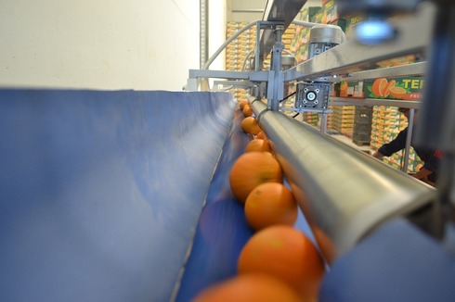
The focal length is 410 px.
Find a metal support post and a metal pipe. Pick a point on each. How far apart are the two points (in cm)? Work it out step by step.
Metal support post: pixel (277, 69), depth ~ 187.3 cm
Metal pipe: pixel (339, 183), depth ~ 75.0 cm
Difference in the image plane ~ 43.5 cm
Depth difference = 187.3 - 75.0 = 112.3 cm
Total distance = sqrt(difference in the image plane**2 + depth difference**2) = sqrt(43.5**2 + 112.3**2) = 120.4 cm
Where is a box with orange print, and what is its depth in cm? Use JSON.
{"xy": [395, 88], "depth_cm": 243.7}
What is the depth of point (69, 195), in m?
0.740
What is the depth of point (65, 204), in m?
0.733
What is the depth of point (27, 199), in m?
0.692
